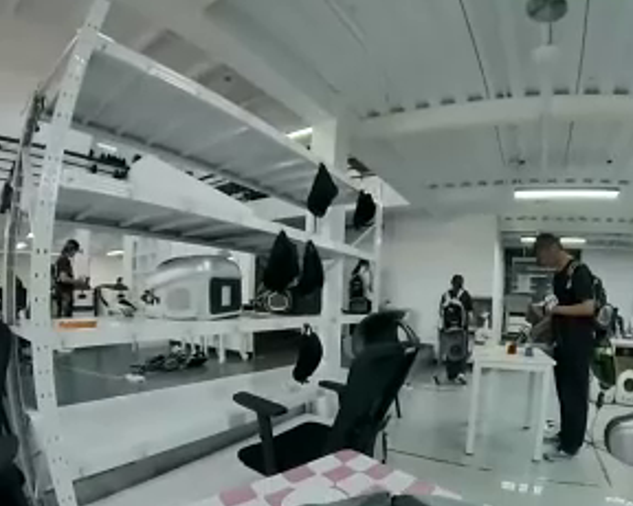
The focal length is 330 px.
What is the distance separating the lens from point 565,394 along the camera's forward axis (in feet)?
5.721

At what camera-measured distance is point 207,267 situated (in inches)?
51.02

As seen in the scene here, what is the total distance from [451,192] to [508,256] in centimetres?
126.6

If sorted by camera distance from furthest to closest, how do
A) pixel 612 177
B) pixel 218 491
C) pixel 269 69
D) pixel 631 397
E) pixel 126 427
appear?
pixel 612 177
pixel 631 397
pixel 269 69
pixel 218 491
pixel 126 427

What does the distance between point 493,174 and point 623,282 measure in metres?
2.687

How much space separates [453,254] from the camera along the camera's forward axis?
15.052 feet

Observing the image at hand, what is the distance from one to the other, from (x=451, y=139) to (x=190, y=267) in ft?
10.048

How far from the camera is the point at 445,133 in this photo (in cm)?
324.3

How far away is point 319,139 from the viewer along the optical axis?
2.802 m

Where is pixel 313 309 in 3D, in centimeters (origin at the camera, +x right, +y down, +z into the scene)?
(-2.3, 31.4, 188.1)

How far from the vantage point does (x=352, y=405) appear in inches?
39.66

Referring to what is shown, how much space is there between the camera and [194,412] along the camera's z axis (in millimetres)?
1219

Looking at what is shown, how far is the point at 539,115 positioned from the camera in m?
2.312

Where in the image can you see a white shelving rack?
(82, 284)

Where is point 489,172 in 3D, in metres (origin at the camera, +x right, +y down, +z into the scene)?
(2.145, -1.116, 3.954)

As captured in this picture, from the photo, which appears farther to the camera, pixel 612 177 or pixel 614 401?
pixel 612 177

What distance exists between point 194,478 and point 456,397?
2.844 meters

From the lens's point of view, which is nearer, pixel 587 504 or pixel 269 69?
pixel 587 504
